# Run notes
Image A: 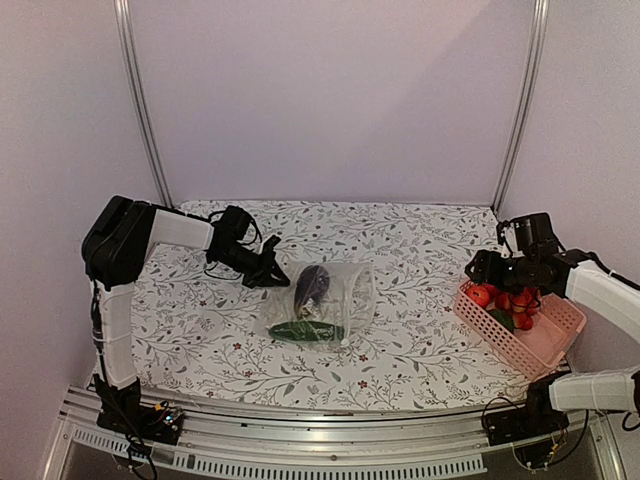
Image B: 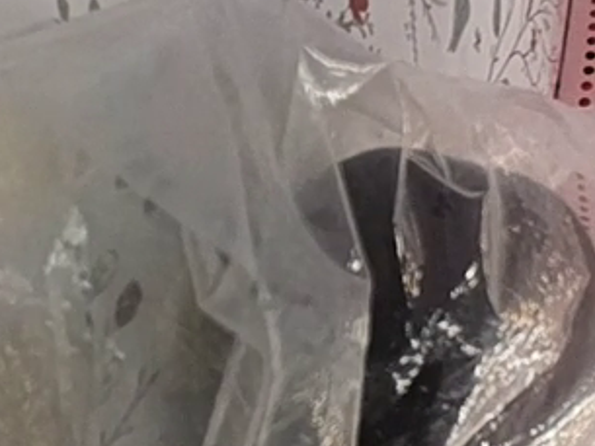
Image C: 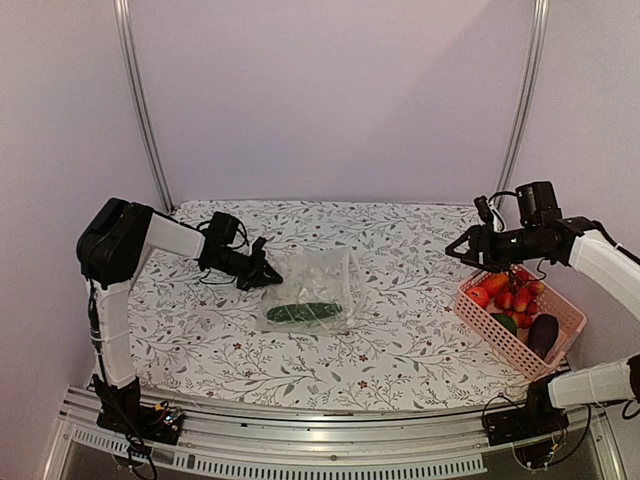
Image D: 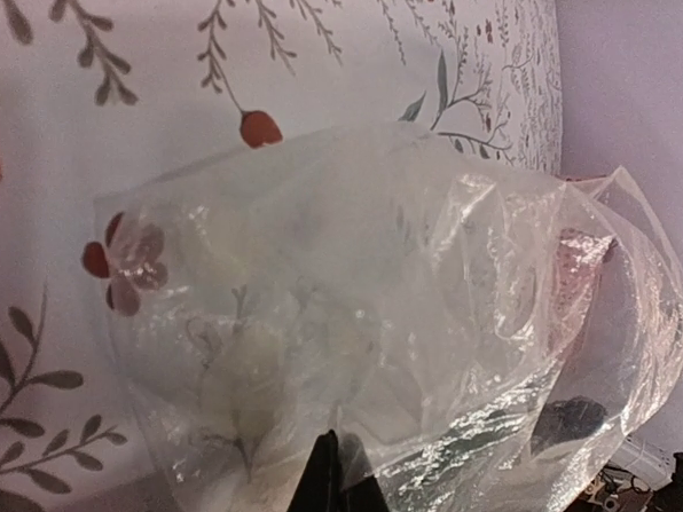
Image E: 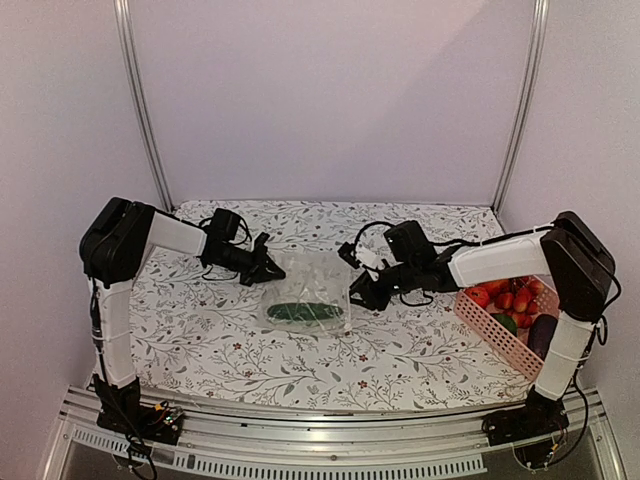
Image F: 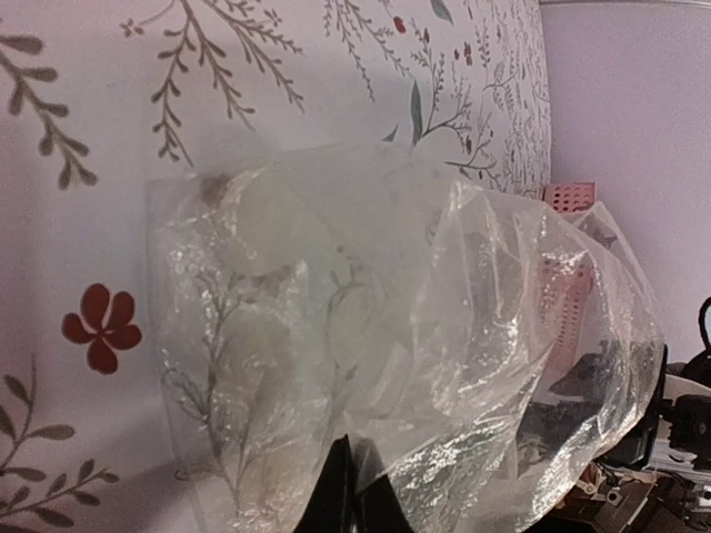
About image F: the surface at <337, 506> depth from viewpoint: 6.3 cm
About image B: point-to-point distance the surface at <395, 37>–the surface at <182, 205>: 10.4 cm
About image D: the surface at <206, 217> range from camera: 7.3 cm
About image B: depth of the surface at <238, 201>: 12.5 cm
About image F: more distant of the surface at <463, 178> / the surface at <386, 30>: The surface at <463, 178>
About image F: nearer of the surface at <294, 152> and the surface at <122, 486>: The surface at <122, 486>
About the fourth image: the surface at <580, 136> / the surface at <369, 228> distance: 69.7 cm
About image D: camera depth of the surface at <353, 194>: 10.9 cm
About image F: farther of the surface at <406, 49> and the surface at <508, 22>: The surface at <508, 22>
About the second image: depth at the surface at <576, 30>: 46.8 cm
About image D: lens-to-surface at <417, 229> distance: 14.0 cm
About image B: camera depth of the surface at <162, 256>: 11.4 cm
